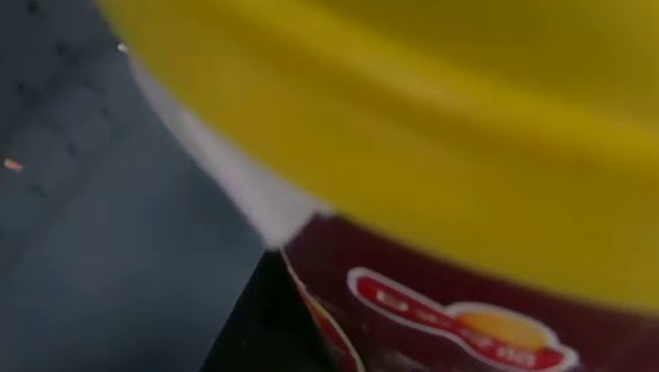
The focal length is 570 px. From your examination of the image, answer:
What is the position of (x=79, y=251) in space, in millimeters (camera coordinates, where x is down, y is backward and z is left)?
(29, -275, 110)

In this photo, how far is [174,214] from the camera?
0.935 ft

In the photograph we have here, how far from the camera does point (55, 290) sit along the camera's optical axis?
0.876 feet

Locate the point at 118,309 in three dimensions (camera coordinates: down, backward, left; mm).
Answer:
(54, -265, 90)

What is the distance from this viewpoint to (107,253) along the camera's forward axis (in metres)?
0.275

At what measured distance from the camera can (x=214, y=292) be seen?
0.273 metres

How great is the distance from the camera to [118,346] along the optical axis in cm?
25.9

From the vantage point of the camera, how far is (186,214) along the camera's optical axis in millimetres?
286

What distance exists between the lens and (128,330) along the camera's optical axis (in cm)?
26.2

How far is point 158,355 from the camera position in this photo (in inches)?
10.24

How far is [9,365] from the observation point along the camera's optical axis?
0.254 m
